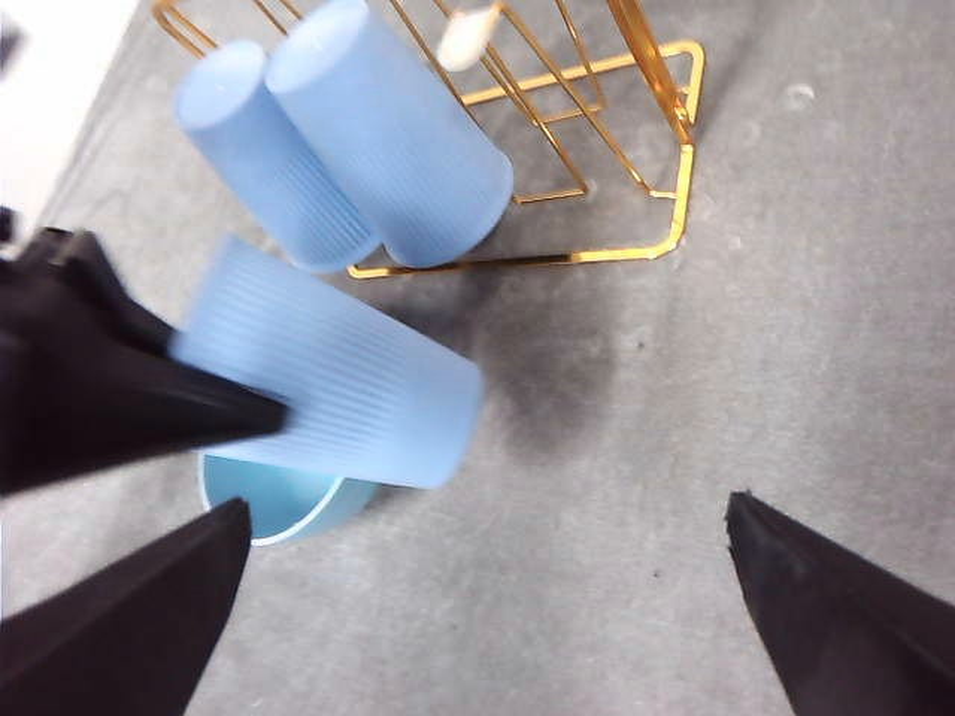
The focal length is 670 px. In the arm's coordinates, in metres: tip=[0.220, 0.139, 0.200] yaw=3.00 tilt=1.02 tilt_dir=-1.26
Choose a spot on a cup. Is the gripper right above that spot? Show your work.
Cup: pixel (227, 111)
Going straight down, the gripper lands at: (766, 627)
Error right in the picture: about -0.159 m
Error up in the picture: about 0.218 m
Picture right, in the arm's axes = (cos(yaw), sin(yaw)) = (cos(3.00), sin(3.00)) = (-0.990, 0.141)
Picture up, in the arm's axes = (-sin(yaw), cos(yaw)) = (-0.141, -0.990)
Move = error right * picture right + error up * picture up = -0.159 * (-0.990, 0.141) + 0.218 * (-0.141, -0.990) = (0.127, -0.238) m
New position = tip + move = (0.220, 0.139) + (0.127, -0.238) = (0.347, -0.099) m
Distance to move = sqrt(0.127^2 + (-0.238)^2) = 0.270 m
Lined up (within 0.02 m)? 0.270 >= 0.02, so no
